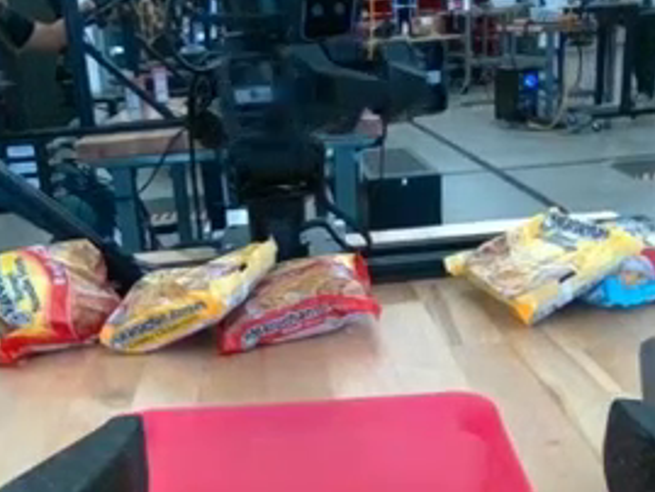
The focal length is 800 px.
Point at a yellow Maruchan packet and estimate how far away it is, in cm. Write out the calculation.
Pixel: (178, 300)
Opposite edges: (103, 328), (264, 274)
Size in the image = sqrt((264 - 103)^2 + (328 - 274)^2) = 170 px
True size: about 13.6 cm
Distance = focal length * true size / size in the image = 800 * 13.6 / 170 = 64.0 cm
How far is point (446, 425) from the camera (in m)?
0.386
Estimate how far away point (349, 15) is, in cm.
58.5
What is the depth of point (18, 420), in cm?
54.5
